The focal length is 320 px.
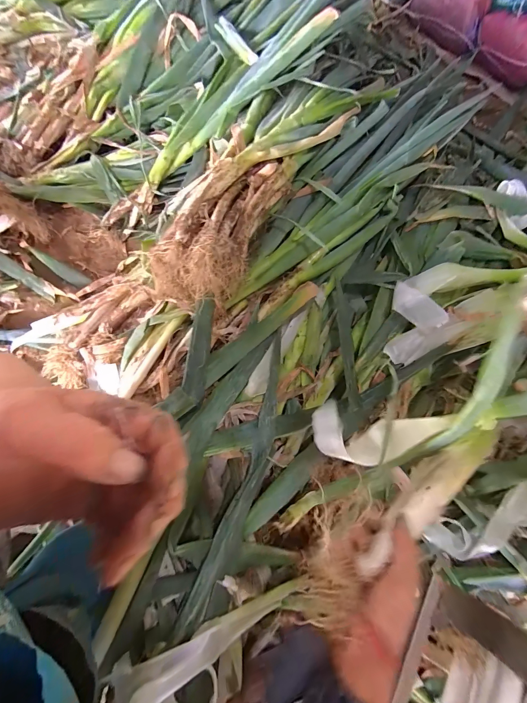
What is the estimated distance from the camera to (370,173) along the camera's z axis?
0.623 metres

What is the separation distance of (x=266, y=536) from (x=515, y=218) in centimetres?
82.1

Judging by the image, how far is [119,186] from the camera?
81.8cm

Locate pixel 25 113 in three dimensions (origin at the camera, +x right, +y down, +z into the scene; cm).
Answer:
(-62.4, -62.8, 80.8)

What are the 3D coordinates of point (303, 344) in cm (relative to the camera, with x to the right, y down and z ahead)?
(8.3, -1.8, 64.7)

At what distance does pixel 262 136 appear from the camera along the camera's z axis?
59.7 centimetres

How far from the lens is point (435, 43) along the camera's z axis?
994 millimetres

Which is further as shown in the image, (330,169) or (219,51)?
(219,51)

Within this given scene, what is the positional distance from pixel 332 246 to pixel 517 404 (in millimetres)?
393

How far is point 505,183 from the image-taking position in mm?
633

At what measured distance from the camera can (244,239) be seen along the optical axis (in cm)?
54.5

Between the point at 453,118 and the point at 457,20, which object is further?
the point at 457,20

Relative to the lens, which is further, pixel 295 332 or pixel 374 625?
pixel 295 332

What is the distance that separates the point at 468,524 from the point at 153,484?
70.4 cm

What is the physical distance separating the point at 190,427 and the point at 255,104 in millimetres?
700

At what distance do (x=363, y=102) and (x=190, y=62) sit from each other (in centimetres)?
43.2

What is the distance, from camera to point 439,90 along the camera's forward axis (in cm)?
74.4

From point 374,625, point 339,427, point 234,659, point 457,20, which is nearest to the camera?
point 374,625

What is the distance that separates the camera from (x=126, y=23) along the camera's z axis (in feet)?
2.378

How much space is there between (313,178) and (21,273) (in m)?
0.745

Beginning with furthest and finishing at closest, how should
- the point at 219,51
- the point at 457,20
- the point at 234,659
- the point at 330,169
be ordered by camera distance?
the point at 457,20
the point at 219,51
the point at 330,169
the point at 234,659

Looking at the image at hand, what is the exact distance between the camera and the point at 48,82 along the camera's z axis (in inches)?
30.95

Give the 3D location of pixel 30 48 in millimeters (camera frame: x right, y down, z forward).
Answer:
(-654, -857, 855)
